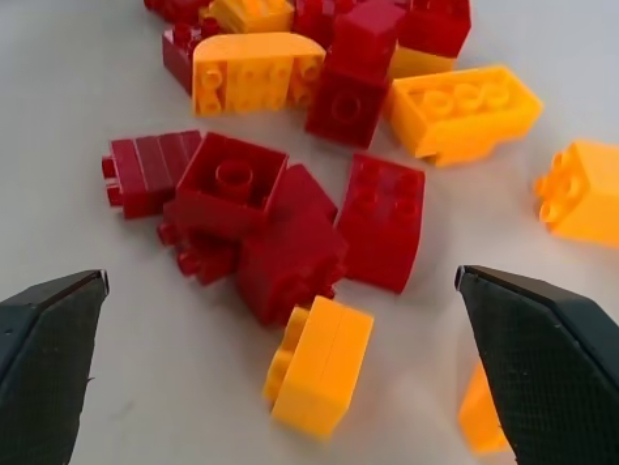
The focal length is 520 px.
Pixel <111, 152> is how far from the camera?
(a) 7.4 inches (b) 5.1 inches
a
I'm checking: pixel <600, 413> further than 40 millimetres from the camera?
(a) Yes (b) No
a
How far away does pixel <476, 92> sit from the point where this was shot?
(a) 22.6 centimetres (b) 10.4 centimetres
a
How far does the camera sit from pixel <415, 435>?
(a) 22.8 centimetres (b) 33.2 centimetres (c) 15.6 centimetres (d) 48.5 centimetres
c
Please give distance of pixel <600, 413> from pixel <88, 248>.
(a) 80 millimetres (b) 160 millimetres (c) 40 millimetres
b
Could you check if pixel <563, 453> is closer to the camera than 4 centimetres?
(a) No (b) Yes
a
